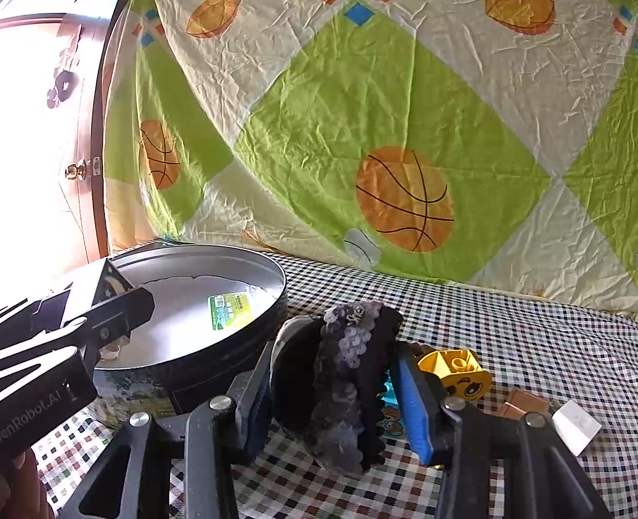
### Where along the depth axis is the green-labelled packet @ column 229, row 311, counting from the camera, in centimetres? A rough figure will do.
28

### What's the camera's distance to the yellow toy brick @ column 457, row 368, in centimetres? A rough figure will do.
19

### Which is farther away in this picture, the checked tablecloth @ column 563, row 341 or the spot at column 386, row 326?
checked tablecloth @ column 563, row 341

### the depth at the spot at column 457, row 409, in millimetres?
65

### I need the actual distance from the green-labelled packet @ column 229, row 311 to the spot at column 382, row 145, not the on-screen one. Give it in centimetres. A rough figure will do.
30

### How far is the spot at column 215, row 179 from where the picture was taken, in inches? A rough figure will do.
20

